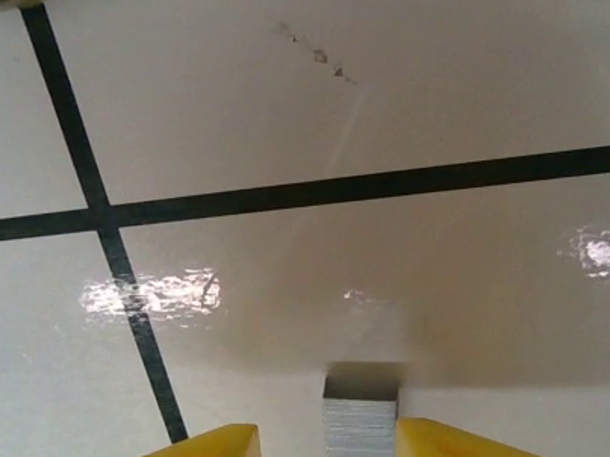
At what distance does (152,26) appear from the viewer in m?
0.083

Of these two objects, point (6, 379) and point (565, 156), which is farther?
point (6, 379)

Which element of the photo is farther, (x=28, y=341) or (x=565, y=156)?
(x=28, y=341)

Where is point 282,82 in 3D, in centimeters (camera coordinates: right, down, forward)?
(-0.3, -2.0, 8.4)

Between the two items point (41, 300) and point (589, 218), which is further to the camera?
point (41, 300)

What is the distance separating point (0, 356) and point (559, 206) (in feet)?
0.336

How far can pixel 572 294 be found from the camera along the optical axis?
9.2 cm

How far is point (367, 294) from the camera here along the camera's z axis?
0.318 ft

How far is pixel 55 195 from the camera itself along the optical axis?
97mm

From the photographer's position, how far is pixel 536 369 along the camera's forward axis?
0.324ft

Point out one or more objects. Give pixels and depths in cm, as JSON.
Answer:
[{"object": "staple strip", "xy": [361, 444], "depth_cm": 11.0}]

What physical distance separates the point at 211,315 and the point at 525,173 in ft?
0.183

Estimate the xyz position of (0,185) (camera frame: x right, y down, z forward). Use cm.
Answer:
(-4.9, -0.7, 9.7)

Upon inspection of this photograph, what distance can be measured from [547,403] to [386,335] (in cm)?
3.0

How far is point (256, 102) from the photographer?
0.281 ft

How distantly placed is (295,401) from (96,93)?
0.062 meters

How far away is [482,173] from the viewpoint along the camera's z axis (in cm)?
8.6

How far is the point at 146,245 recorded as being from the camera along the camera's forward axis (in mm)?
99
